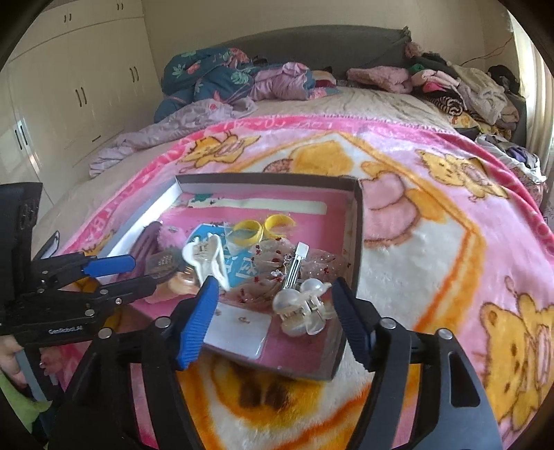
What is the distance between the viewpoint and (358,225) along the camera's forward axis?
0.655ft

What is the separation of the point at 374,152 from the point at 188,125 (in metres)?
0.741

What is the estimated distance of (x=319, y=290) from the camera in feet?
0.489

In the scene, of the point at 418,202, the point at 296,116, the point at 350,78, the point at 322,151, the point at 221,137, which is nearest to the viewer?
the point at 418,202

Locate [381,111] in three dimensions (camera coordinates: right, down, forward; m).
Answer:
(0.430, -0.473, 0.694)

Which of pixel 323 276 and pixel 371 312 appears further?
pixel 323 276

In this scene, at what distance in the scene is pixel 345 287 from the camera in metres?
0.104

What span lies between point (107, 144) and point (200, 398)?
255.5 centimetres

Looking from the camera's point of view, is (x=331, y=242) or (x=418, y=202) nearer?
(x=331, y=242)

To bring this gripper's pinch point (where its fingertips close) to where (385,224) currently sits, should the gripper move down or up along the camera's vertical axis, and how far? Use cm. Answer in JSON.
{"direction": "up", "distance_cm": 4.0}

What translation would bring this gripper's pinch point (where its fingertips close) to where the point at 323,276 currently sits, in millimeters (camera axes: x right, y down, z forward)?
(38, 3, 38)

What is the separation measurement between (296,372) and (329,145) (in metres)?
0.426

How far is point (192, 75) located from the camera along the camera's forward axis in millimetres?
1004

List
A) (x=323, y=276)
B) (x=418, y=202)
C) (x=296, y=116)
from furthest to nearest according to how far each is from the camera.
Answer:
(x=296, y=116) → (x=418, y=202) → (x=323, y=276)

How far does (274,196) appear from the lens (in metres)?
0.298

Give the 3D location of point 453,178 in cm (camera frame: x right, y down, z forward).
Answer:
(33.5, -9.3, 28.8)

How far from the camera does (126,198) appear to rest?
0.391m

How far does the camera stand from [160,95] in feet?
7.098

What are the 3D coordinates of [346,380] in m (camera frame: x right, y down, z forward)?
(0.053, 0.115, 0.123)

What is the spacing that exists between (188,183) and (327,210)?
238 millimetres

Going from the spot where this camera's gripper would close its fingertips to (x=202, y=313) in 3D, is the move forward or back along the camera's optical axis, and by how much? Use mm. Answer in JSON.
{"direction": "back", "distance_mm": 41}

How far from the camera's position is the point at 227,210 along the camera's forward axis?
298 mm

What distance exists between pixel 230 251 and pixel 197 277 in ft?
0.191

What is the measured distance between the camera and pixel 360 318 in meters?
0.079

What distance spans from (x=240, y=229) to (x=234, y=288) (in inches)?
3.12

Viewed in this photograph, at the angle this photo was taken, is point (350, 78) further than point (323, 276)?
Yes

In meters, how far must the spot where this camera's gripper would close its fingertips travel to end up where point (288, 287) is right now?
0.034
